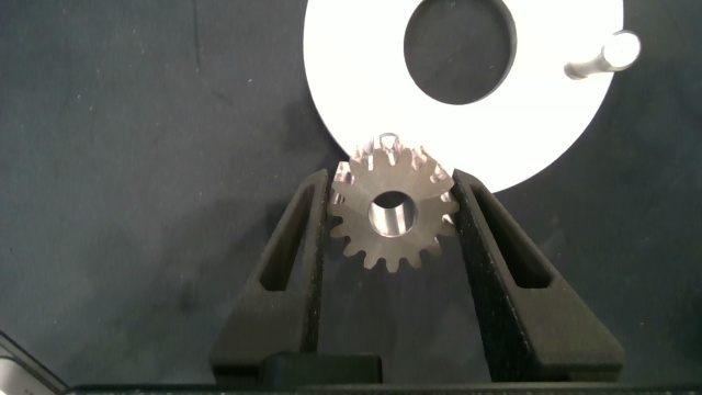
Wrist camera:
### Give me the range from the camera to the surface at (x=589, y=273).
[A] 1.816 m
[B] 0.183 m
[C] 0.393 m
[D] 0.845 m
B

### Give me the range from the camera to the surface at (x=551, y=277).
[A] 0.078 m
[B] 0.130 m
A

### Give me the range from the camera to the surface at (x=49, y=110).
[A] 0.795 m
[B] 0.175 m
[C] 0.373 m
B

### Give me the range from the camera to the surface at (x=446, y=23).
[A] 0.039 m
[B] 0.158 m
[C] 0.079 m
B

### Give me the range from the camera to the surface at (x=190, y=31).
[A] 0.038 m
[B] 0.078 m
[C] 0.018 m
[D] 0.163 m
D

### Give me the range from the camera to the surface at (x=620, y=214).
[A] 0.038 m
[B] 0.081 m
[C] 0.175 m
C

